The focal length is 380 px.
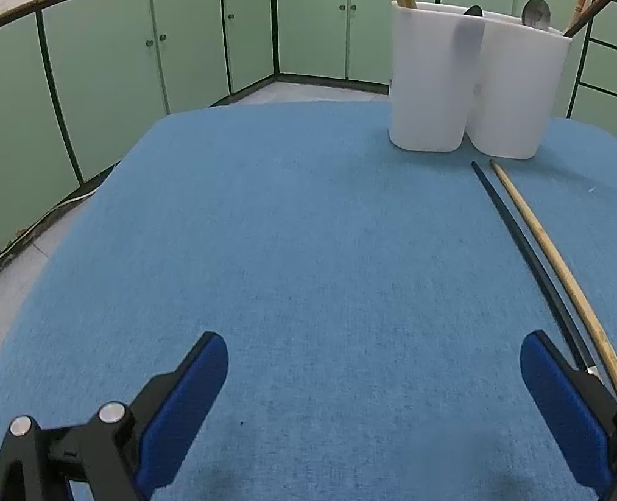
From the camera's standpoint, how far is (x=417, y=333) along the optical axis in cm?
17.1

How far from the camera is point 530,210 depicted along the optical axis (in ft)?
0.753

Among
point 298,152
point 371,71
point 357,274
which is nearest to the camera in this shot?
point 357,274

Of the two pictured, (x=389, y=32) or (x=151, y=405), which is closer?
(x=151, y=405)

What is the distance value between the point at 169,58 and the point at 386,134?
1.429 meters

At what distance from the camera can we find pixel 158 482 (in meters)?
0.066

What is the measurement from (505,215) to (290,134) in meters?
0.208

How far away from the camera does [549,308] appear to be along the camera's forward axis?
171 millimetres

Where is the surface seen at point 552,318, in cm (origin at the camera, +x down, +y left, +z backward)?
(3.8, -12.7, -16.5)

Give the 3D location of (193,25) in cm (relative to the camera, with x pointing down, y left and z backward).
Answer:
(-98.8, 55.9, -140.9)

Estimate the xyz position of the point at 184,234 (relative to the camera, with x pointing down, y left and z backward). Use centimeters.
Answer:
(-1.0, 8.4, -24.1)

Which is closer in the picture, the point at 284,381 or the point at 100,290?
the point at 284,381

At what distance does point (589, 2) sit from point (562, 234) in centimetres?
168.9

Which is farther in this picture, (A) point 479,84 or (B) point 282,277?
(A) point 479,84

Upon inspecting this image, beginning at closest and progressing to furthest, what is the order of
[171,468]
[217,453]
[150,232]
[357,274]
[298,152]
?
[171,468] < [217,453] < [357,274] < [150,232] < [298,152]

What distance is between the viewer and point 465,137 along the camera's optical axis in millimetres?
326

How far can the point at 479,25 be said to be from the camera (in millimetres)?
218

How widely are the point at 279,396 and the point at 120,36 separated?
1480 millimetres

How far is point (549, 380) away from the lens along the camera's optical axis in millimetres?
81

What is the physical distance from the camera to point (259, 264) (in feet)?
0.706

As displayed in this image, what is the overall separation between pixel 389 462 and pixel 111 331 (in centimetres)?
15.5

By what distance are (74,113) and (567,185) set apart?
1440 millimetres

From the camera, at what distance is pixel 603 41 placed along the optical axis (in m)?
1.087
